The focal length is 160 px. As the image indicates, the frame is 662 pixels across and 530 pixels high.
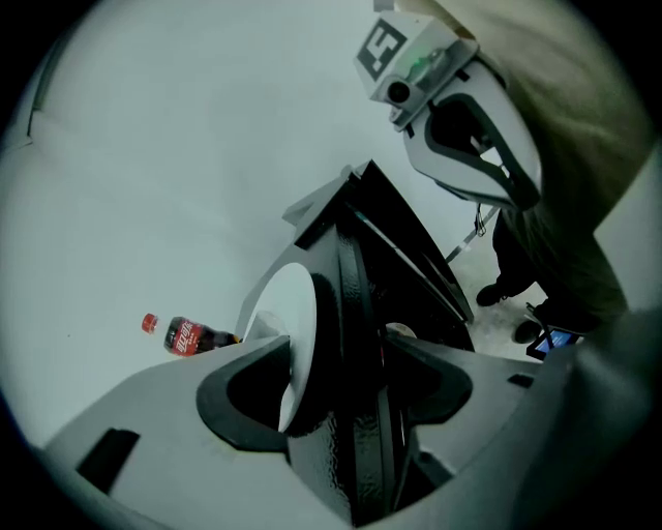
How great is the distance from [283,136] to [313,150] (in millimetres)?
101

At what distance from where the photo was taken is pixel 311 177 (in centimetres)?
46.3

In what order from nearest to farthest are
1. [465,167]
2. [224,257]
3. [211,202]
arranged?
1. [465,167]
2. [211,202]
3. [224,257]

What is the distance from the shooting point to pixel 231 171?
0.39 meters

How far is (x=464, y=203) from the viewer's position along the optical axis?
2.194ft

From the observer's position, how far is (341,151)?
1.432 feet

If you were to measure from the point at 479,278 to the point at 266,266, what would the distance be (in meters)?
1.16

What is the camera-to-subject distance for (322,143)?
411mm

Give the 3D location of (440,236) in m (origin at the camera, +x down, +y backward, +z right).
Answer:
(-0.149, -0.757, 0.584)

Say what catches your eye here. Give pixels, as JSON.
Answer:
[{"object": "plate", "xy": [294, 301]}]

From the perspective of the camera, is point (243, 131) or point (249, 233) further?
point (249, 233)

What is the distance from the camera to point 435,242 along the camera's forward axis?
775 millimetres

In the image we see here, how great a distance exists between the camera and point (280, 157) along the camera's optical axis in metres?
0.41

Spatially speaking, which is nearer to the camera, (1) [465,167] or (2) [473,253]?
(1) [465,167]

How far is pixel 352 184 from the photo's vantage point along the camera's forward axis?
149mm

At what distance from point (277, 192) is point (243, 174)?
0.12 metres

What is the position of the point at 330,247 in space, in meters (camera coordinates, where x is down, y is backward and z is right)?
(-0.012, -0.116, -0.002)

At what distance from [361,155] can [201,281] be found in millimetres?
741
